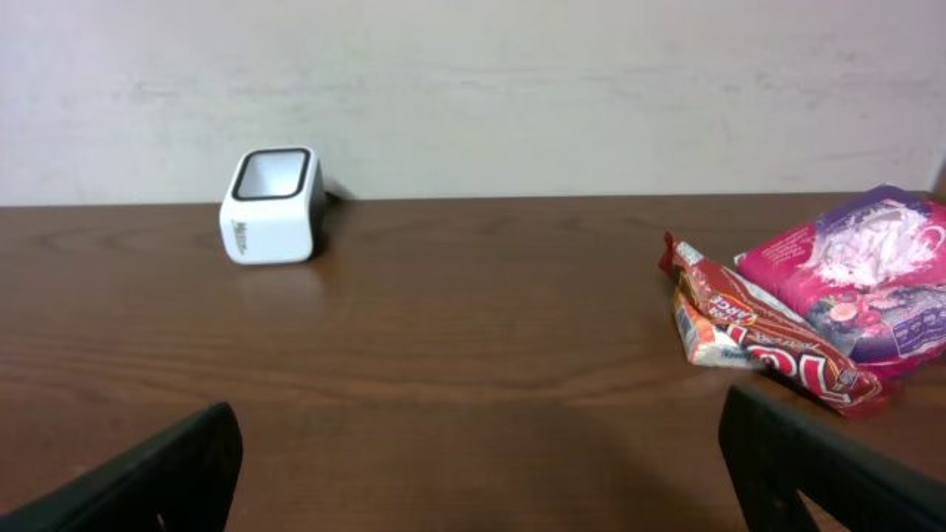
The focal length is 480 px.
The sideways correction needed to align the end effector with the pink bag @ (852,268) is 26.8 centimetres to the right.
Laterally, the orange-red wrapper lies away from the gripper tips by 20.4 centimetres to the right.
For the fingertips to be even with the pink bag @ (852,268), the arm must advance 23.2 centimetres.
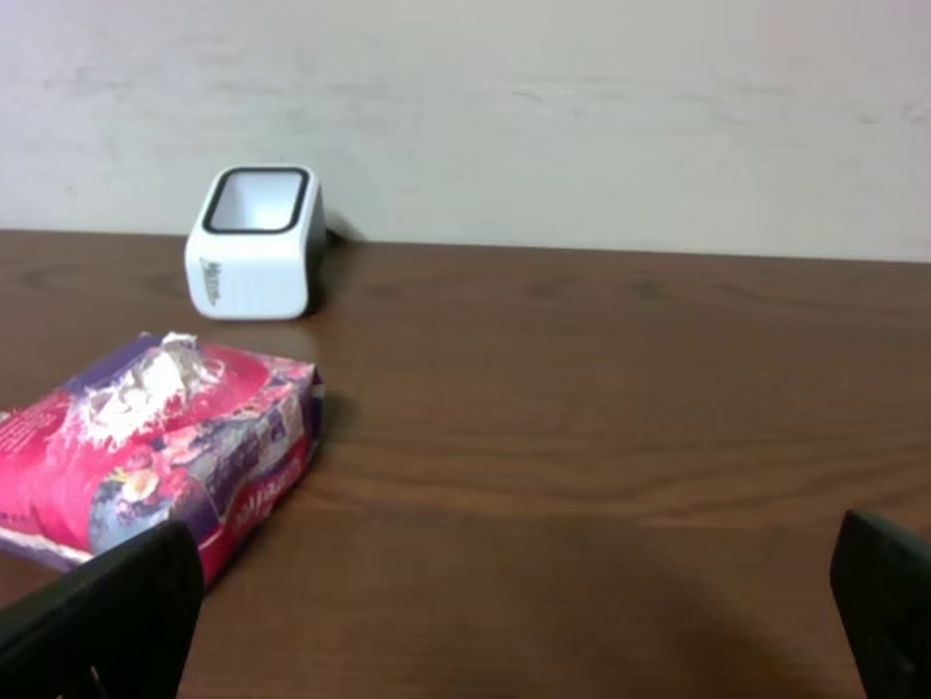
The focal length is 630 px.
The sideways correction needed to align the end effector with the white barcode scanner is 18.4 centimetres to the left.
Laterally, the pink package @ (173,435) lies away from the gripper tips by 14.7 centimetres to the left.
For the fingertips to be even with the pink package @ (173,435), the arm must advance 16.1 centimetres.
